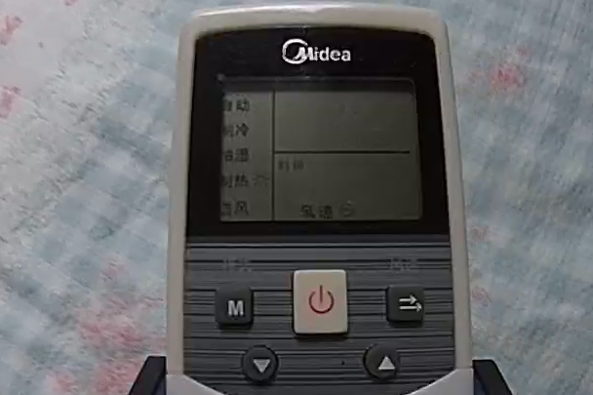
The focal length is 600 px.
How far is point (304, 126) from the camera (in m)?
0.11
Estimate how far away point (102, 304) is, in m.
0.21
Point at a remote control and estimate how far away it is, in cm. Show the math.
Location: (316, 335)
Opposite edges: (167, 375), (471, 375)
Span in pixels = 471 - 167 = 304 px
True span ≈ 5.3 cm
Distance from the camera = focal length · true span / span in pixels = 600 · 5.3 / 304 = 10.5 cm
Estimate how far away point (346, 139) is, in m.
0.11
